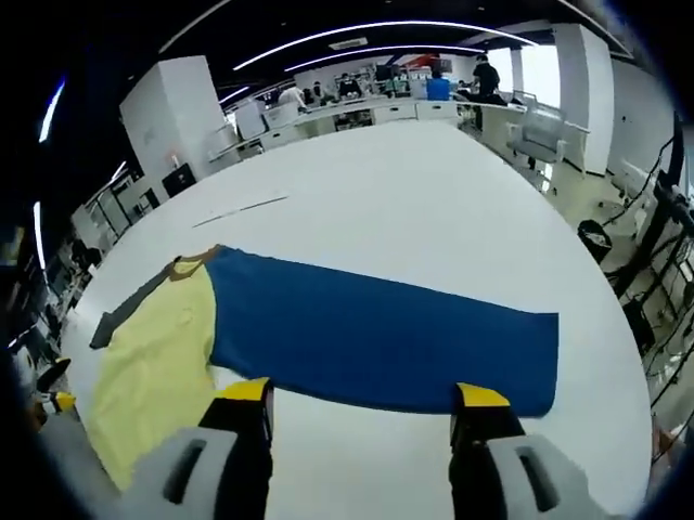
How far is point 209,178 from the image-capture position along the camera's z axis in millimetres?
812

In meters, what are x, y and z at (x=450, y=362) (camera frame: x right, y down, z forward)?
(0.063, 0.058, 0.140)

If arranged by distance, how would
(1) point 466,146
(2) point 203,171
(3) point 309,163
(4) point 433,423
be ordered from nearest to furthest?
(4) point 433,423
(1) point 466,146
(3) point 309,163
(2) point 203,171

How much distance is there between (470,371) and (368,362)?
72 mm

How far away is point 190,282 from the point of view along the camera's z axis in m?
0.277

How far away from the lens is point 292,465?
11.3 cm

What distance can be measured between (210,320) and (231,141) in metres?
2.683

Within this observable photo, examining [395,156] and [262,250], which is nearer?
[262,250]

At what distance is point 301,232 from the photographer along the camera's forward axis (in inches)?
11.99

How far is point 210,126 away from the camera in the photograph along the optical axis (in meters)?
2.055

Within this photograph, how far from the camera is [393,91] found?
3.769 m

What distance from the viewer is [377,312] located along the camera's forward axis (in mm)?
180

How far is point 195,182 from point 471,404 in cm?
294.1

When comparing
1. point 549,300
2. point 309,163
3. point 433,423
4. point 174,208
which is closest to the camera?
point 433,423

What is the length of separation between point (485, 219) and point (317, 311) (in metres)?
0.224

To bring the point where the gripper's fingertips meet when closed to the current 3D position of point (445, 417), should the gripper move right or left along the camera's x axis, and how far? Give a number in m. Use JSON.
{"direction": "right", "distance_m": 0.044}

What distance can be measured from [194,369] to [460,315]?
24.9 cm

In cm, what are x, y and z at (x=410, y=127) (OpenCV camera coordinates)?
(17.1, -48.8, 61.7)

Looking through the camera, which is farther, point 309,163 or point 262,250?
point 309,163

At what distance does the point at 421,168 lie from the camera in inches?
14.80

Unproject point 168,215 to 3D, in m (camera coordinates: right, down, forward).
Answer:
(-0.744, -0.244, 0.646)

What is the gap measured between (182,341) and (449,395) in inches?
10.39

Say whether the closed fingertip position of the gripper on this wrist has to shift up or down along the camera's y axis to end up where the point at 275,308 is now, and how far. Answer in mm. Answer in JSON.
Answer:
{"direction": "up", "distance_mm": 26}

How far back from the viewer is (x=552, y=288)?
6.28 inches

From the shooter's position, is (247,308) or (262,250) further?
(262,250)

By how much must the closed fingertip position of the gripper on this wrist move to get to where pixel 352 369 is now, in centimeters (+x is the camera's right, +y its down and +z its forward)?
(-1.5, 1.0, 2.4)

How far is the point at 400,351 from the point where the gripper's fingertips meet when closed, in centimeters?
3.3
